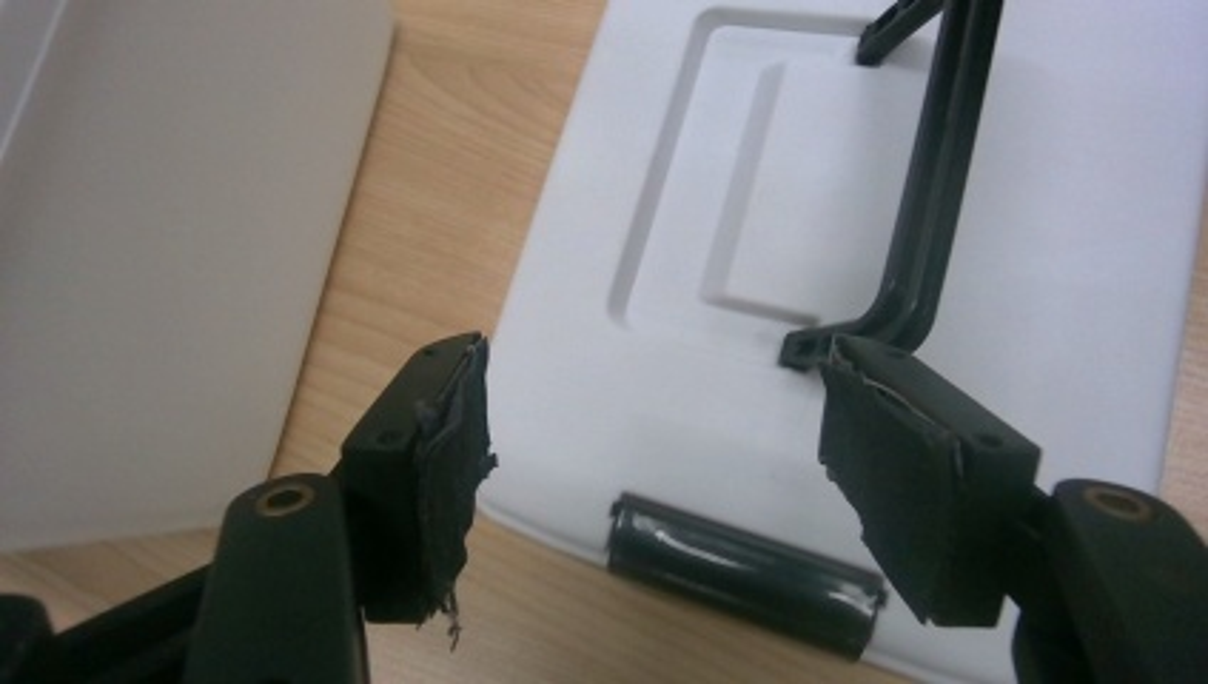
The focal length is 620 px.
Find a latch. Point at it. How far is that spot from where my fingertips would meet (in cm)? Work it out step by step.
Where the fingertips would meet: pixel (651, 389), depth ≈ 11.2 cm
Latch: pixel (742, 568), depth ≈ 15.8 cm
Forward = object depth - fingertip depth = 15.8 - 11.2 = 4.6 cm
Right of the fingertips ≈ 2.7 cm
Down from the fingertips ≈ 4.9 cm
Total distance = sqrt(forward^2 + right^2 + down^2) = sqrt(4.6^2 + 2.7^2 + 4.9^2) = 7.2 cm
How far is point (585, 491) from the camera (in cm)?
17.1
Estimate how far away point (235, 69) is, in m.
0.183
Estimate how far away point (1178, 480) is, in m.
0.168
